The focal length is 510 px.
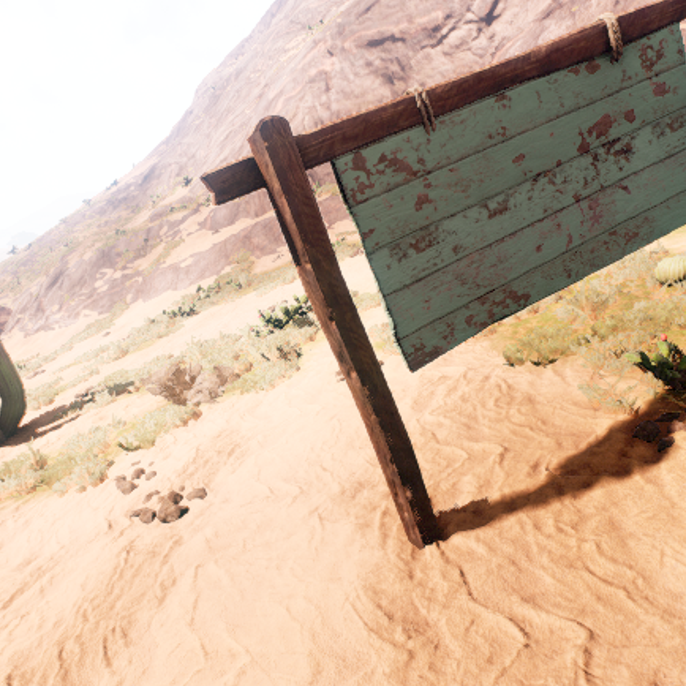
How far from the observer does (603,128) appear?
301cm

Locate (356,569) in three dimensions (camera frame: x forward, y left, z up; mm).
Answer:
(2710, -60, -1206)

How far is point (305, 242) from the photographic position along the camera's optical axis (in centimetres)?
224

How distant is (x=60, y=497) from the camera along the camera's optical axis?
490 cm

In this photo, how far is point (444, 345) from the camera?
276cm

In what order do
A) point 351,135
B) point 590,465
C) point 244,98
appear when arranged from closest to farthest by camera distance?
1. point 351,135
2. point 590,465
3. point 244,98

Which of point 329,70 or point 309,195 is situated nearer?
point 309,195

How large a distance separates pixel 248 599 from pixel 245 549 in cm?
45

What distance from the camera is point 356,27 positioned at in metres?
25.4

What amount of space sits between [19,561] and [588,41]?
5.38m

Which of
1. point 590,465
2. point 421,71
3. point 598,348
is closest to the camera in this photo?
point 590,465

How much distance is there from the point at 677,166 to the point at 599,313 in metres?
1.63

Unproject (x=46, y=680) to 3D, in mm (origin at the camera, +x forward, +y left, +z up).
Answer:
(2550, 1580, -1795)

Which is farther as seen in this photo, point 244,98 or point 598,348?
point 244,98

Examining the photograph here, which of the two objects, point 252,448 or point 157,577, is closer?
point 157,577

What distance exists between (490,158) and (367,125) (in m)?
0.73

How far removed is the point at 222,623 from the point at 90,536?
6.51 feet

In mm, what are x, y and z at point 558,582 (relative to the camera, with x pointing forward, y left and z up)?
(2327, -935, -1053)

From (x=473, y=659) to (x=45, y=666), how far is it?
2299 millimetres

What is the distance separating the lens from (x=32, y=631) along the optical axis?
3.06 meters

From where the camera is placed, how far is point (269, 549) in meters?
3.04

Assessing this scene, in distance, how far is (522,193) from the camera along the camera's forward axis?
2.84m

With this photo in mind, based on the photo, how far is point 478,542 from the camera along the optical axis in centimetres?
266
